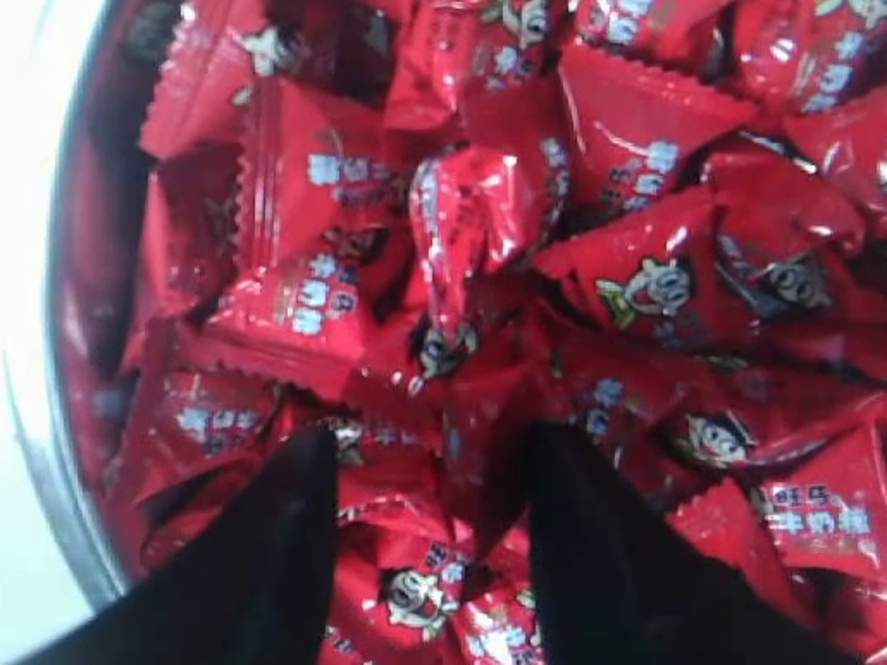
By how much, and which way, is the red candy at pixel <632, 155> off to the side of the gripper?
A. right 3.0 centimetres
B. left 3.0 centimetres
A.
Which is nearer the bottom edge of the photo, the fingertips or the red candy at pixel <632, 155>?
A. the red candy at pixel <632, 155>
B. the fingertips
B.
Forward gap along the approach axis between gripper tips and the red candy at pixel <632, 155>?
2.3 centimetres.
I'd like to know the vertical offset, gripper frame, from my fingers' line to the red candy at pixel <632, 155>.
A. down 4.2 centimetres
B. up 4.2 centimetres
B.
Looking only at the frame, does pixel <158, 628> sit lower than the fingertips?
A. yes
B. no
A.
